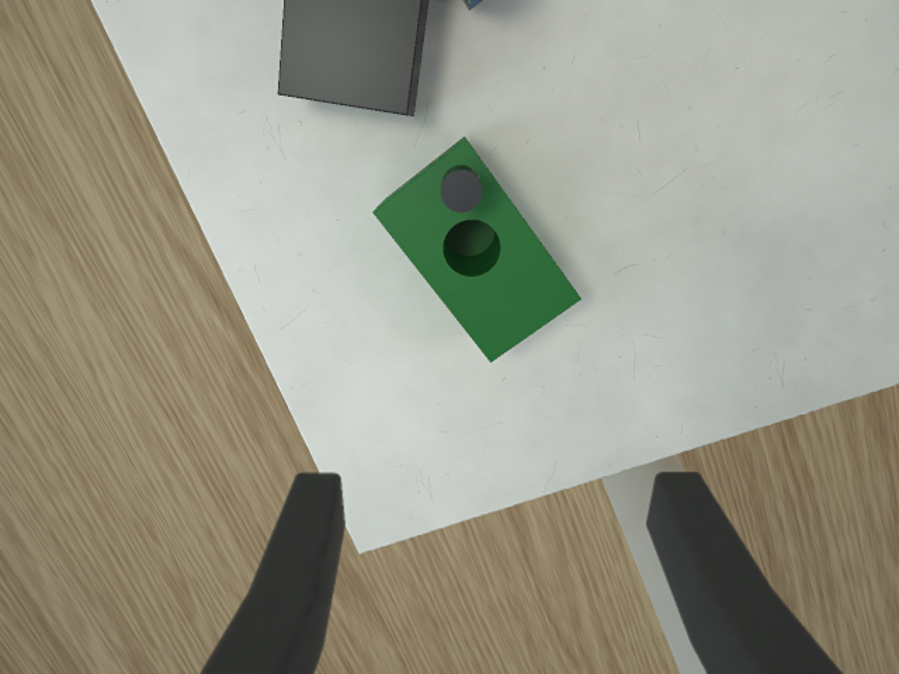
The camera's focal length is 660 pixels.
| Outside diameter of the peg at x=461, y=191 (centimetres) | 1.8 |
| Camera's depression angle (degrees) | 72 |
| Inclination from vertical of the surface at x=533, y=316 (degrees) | 90 |
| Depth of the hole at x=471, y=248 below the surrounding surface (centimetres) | 5.5 |
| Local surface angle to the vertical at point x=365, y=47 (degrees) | 90 |
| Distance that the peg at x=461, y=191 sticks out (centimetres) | 3.5 |
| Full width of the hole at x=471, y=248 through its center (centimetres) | 2.9 |
